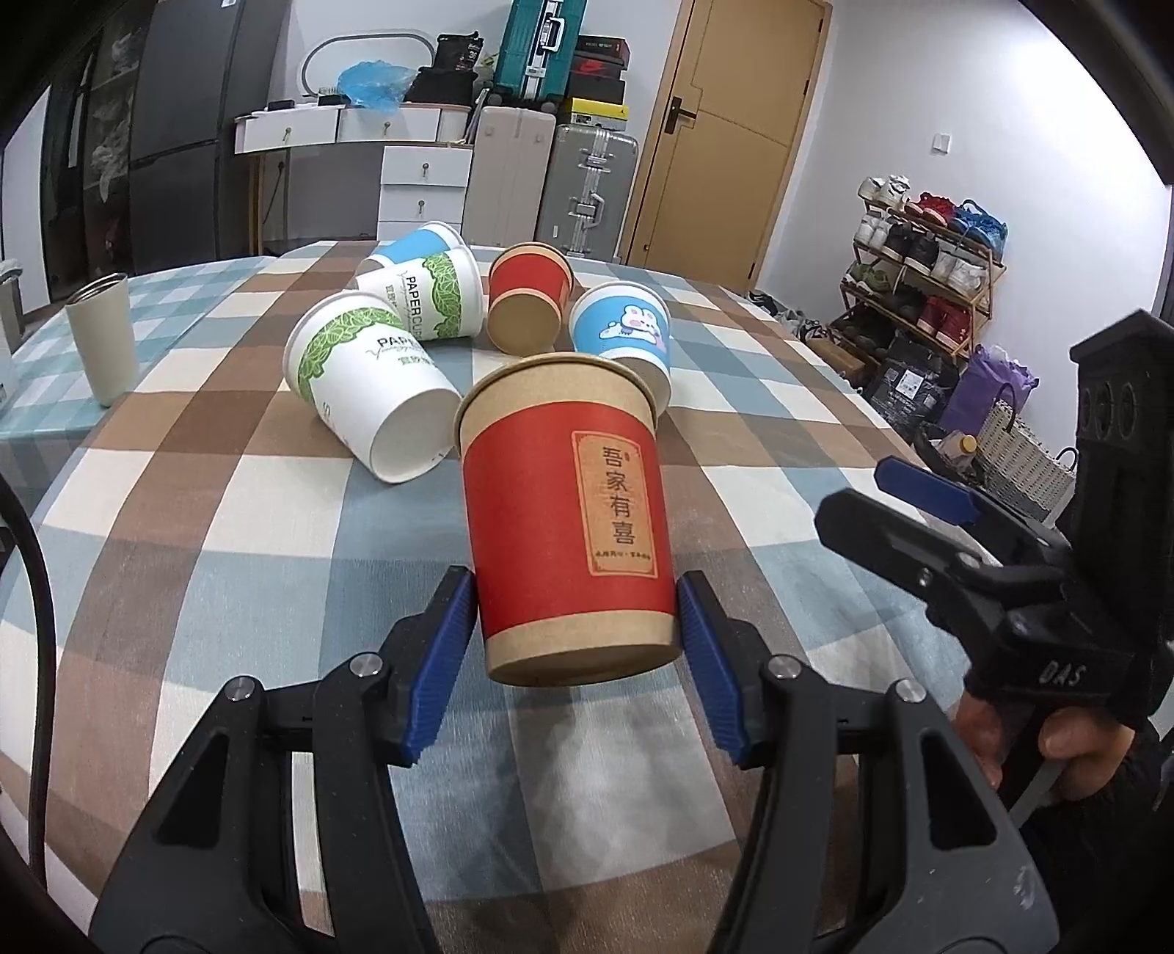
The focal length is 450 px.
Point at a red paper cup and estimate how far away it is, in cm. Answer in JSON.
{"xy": [569, 513], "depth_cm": 11.4}
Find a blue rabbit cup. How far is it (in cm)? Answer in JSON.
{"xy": [624, 334], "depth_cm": 28.5}
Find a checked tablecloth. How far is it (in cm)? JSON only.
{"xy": [219, 558], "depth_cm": 16.3}
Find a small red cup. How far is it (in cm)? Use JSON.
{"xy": [528, 296], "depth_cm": 32.8}
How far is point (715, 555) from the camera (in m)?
0.24
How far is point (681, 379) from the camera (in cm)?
39.8
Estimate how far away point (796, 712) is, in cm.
6.3
